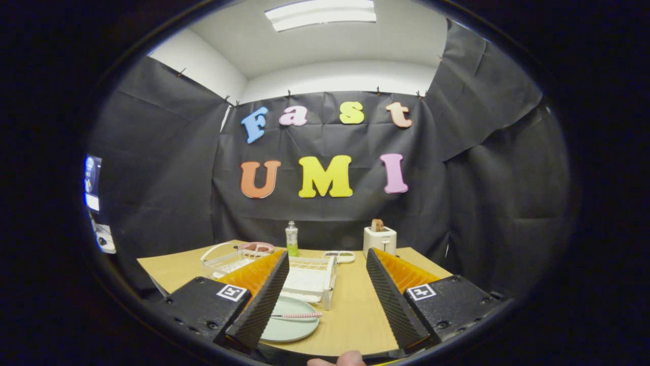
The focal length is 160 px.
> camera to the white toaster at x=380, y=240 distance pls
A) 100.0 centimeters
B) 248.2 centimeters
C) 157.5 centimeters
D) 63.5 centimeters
D
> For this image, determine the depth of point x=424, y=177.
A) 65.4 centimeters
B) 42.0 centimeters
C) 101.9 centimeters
C
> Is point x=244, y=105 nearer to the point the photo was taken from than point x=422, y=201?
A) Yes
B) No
B
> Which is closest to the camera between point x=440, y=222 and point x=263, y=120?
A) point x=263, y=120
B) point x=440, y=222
B
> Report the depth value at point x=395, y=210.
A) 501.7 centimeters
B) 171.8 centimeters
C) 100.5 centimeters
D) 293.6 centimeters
C
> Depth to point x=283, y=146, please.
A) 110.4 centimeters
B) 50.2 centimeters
A
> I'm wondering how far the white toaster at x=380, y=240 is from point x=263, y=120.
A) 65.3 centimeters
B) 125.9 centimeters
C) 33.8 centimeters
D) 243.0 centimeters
B
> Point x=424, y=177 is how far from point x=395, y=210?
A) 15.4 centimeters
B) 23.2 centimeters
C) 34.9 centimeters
C
